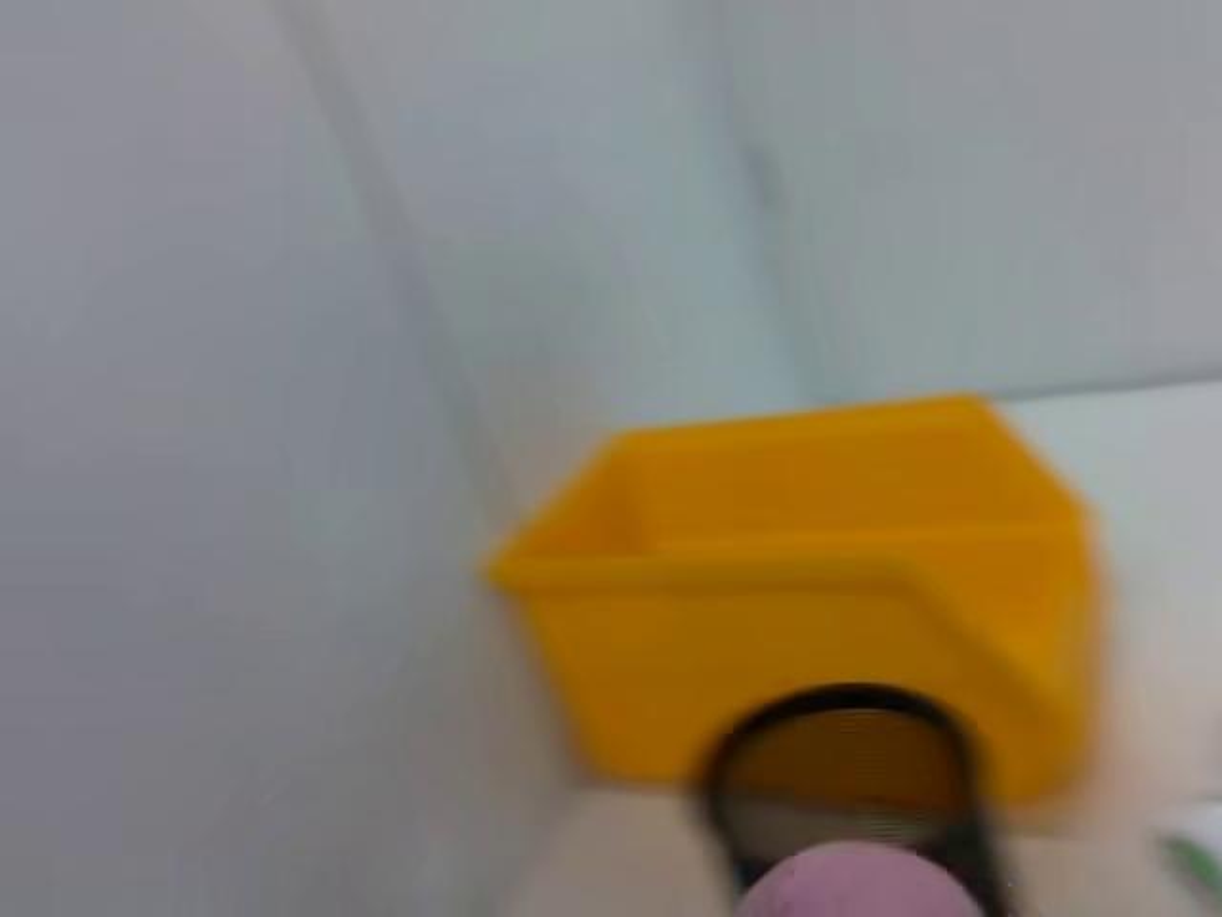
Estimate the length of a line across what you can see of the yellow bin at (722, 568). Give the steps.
Real size ≈ 24.1 cm
Opposite edges: (491, 572), (1095, 604)
Size in the image = sqrt((1095 - 491)^2 + (604 - 572)^2) = 605 px
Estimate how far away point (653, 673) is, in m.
0.458
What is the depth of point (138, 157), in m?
0.356
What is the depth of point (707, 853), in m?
0.452
